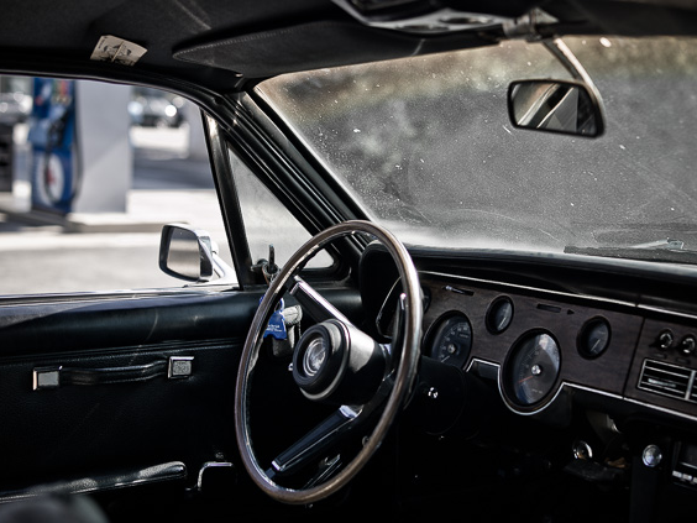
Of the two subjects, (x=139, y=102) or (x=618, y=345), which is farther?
(x=139, y=102)

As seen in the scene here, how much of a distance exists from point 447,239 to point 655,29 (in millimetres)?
1263

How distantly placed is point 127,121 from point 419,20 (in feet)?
34.5

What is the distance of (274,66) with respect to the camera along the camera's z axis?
9.41 feet

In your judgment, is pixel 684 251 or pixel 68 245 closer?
pixel 684 251

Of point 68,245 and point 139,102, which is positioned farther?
point 139,102

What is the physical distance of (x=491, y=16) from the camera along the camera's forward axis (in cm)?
201

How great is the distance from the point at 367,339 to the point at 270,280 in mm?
1013

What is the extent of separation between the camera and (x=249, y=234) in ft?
10.6

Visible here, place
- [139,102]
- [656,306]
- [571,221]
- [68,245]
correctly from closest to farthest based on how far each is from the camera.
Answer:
1. [656,306]
2. [571,221]
3. [68,245]
4. [139,102]

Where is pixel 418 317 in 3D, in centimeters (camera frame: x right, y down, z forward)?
(16, 12, 213)

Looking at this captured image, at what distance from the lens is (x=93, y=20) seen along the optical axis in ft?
8.36

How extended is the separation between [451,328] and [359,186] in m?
0.66

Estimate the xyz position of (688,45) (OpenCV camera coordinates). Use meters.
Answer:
(0.80, -0.51, 2.25)

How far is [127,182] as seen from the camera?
12.3m

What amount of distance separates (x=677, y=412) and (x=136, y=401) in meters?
1.54

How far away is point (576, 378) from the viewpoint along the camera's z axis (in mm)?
2495

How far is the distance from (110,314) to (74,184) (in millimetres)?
9506

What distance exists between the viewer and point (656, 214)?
271cm

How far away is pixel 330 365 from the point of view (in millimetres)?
2193

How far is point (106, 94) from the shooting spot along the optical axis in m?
11.7

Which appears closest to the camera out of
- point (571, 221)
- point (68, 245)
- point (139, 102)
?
point (571, 221)

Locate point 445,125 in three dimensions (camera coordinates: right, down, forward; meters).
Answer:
(0.31, -0.44, 3.04)
